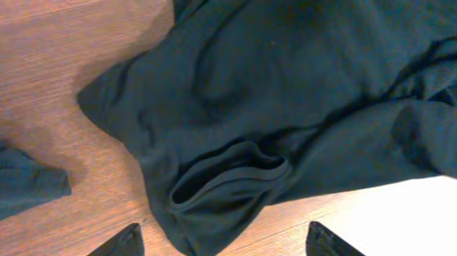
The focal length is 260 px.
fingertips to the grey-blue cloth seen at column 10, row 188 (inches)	10.2
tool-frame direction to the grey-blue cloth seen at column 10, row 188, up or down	down
